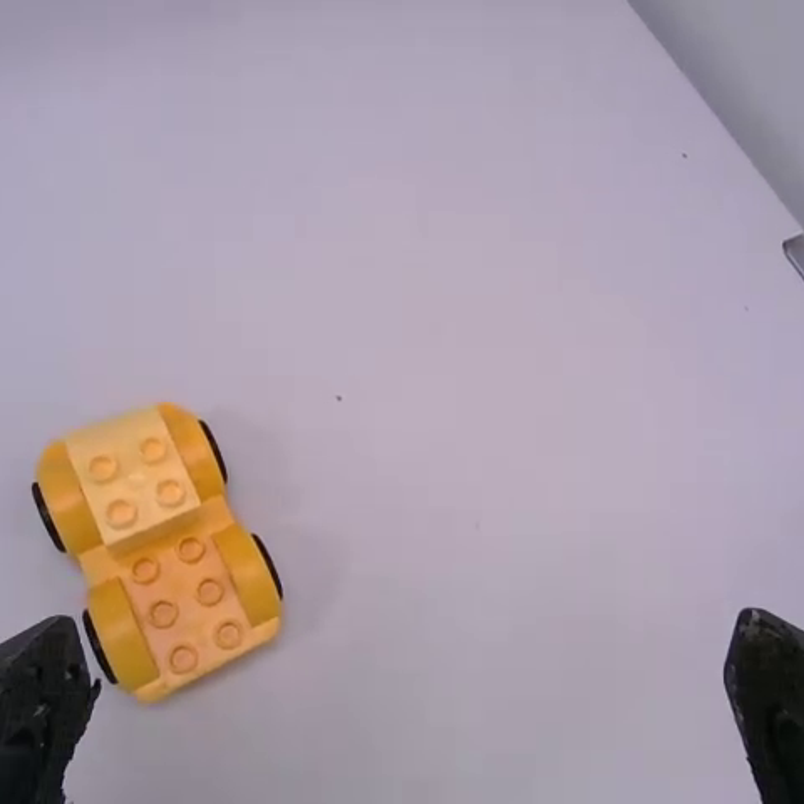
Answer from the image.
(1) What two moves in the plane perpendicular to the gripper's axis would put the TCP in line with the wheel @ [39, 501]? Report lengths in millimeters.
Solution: 122 millimeters left, 49 millimeters down
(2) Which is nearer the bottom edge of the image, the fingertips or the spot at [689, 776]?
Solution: the spot at [689, 776]
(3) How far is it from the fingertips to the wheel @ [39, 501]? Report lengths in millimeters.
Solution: ~171 millimeters
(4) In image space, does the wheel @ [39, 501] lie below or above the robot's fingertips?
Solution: above
